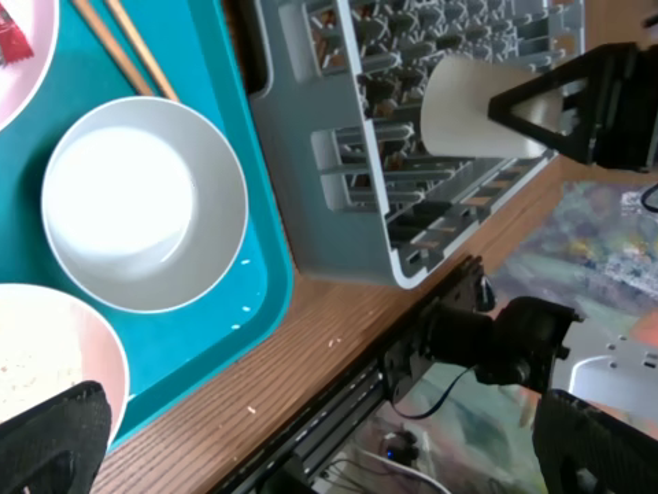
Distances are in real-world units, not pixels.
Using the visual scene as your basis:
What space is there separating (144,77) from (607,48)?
0.276 metres

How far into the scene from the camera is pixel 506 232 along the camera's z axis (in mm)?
715

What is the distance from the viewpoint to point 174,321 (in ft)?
1.019

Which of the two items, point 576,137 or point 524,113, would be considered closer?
point 576,137

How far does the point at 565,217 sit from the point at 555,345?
0.570 meters

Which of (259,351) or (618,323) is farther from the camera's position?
(618,323)

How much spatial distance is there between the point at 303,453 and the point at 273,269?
0.569 feet

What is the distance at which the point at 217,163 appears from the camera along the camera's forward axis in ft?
0.945

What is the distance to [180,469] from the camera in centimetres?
32.7

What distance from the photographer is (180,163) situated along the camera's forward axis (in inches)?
11.48

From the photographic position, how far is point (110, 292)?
24.8cm

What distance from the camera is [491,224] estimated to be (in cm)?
67.5

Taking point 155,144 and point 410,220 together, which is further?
point 410,220

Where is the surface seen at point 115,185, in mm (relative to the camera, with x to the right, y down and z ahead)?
(-130, -37, 270)

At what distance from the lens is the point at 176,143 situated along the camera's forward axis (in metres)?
0.280

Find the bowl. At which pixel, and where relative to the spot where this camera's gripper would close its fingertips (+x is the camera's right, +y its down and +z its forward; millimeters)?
(144, 206), offset (-116, -60, 189)

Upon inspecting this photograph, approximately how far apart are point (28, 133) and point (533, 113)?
30.3 cm

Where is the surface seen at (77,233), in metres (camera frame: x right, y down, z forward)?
(-0.146, -0.007, 0.255)
